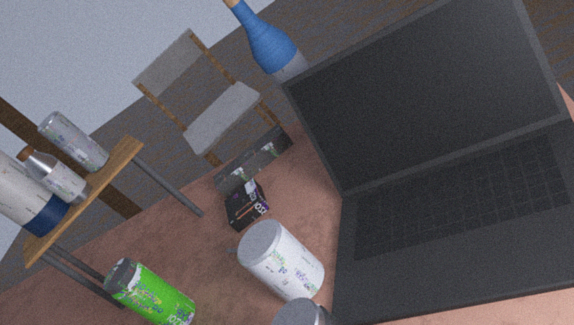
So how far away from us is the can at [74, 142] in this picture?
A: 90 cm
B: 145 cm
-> A: 90 cm
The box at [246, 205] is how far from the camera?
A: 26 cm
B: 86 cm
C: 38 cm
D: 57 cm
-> B: 86 cm
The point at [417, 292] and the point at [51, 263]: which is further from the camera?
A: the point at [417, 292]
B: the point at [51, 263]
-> B: the point at [51, 263]
